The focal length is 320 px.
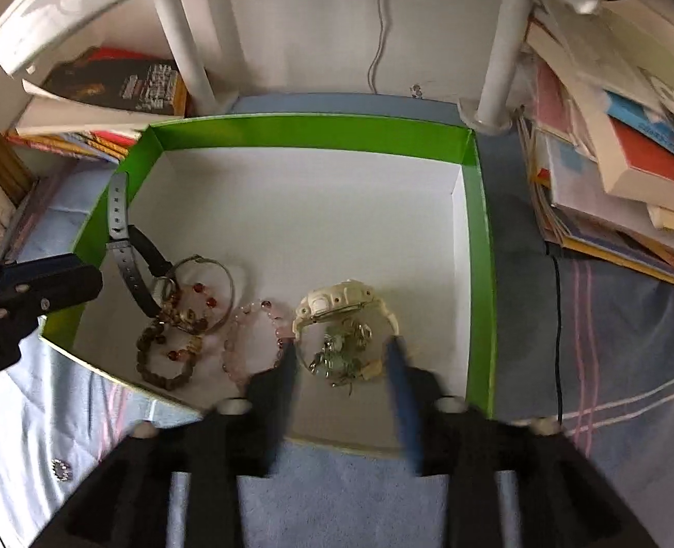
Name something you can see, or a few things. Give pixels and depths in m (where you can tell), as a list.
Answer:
- cream watch (343, 299): 0.177 m
- green box (483, 251): 0.158 m
- pink bead bracelet (253, 337)
- brown bead bracelet (162, 358)

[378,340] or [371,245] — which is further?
[371,245]

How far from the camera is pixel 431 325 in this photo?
205 mm

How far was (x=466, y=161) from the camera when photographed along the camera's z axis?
20.8 centimetres

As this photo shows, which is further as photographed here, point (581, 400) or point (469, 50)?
point (469, 50)

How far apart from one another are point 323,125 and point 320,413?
197 mm

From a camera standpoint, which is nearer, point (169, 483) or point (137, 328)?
point (169, 483)

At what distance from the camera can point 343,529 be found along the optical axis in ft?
0.497

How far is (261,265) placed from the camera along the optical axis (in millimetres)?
237

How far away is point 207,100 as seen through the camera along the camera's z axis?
0.326m

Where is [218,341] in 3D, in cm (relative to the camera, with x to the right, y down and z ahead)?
(-8.3, 4.8, 21.0)

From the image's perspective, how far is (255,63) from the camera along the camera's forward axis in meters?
0.347

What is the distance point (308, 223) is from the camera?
25.1 centimetres

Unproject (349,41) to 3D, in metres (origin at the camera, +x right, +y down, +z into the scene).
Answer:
(0.013, -0.277, 0.306)

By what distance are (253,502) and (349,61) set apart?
17.72 inches

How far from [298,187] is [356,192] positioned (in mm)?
50

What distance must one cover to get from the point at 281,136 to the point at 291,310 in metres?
0.133

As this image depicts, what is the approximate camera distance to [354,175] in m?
0.251
